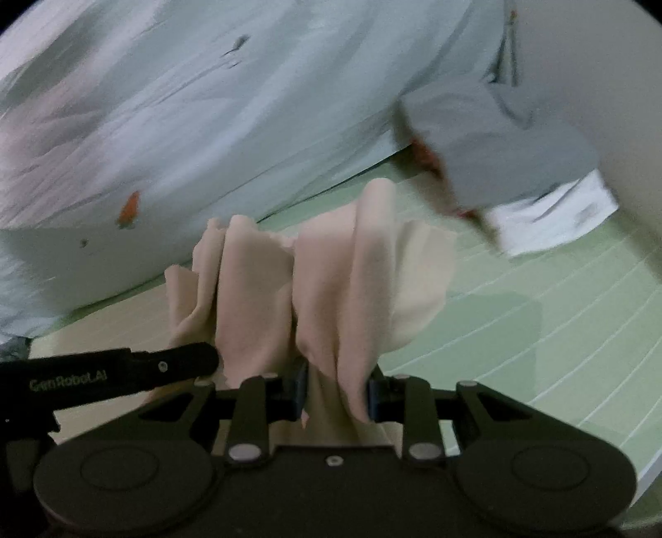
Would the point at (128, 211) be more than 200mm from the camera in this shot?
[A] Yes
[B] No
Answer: A
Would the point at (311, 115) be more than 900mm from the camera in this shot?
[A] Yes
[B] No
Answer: B
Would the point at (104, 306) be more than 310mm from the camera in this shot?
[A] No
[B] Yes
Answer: B
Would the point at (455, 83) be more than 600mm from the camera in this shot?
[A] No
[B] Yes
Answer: A
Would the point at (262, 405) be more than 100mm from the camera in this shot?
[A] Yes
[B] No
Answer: B
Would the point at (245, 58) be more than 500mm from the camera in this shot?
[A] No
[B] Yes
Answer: A
